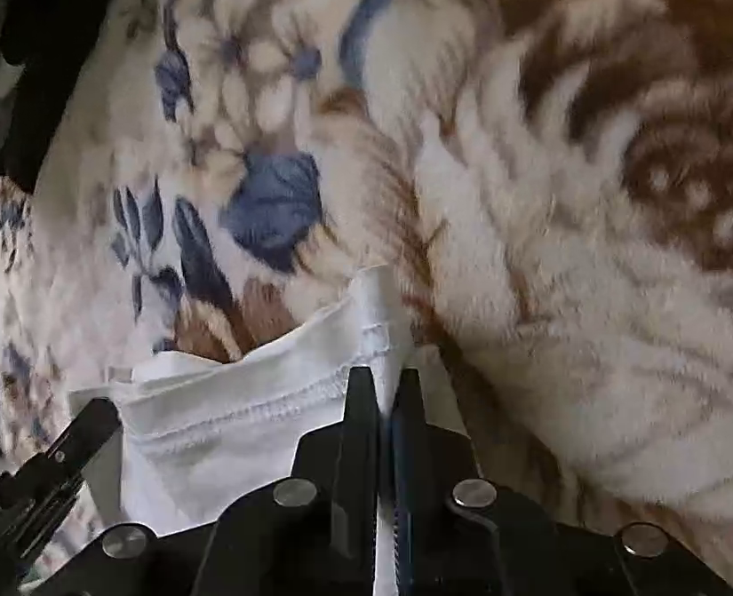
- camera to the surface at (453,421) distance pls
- 146 mm
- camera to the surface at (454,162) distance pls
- 141 mm
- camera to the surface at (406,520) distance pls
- 79 mm
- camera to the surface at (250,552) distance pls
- 68 mm
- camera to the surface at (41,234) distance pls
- 361 mm
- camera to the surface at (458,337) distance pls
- 149 mm
